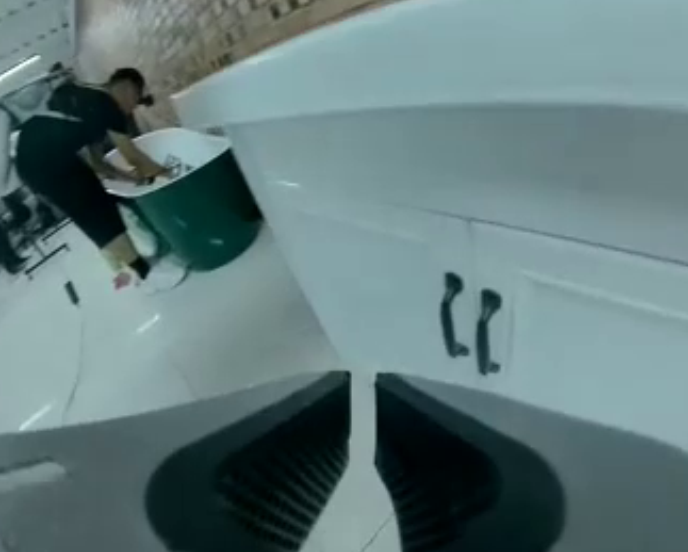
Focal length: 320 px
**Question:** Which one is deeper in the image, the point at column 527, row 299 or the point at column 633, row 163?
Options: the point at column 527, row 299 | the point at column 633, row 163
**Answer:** the point at column 527, row 299

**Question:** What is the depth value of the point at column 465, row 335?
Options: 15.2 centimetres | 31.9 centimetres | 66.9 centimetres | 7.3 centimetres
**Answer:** 31.9 centimetres

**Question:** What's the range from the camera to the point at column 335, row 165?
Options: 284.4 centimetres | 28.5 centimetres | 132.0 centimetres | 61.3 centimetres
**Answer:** 28.5 centimetres

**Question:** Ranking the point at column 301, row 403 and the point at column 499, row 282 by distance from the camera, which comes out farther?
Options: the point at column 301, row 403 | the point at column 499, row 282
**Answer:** the point at column 499, row 282

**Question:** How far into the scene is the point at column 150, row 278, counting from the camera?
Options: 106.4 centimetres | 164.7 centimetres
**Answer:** 164.7 centimetres

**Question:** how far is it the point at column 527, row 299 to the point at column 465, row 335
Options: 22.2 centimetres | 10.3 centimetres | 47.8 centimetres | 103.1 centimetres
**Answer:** 10.3 centimetres

